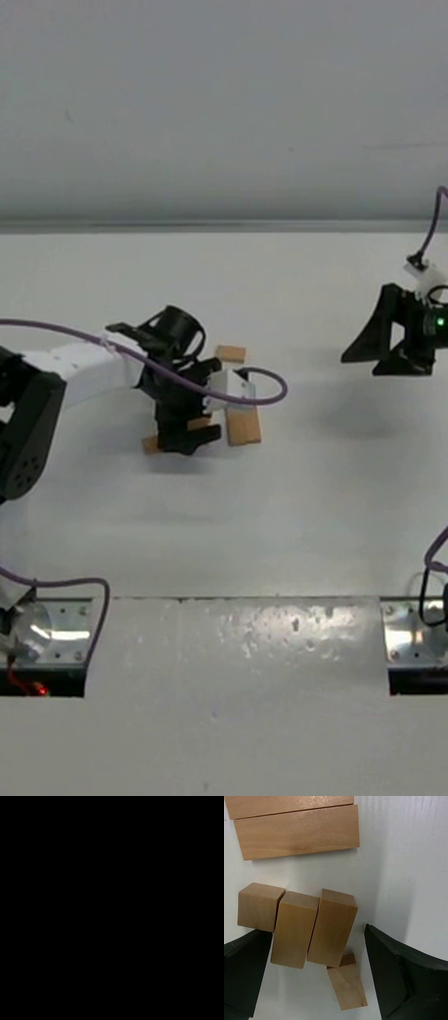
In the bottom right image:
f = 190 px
- how far is the hand from the smaller tan block at (347, 987) at the finger tips
Use inches.
- 2.3 in
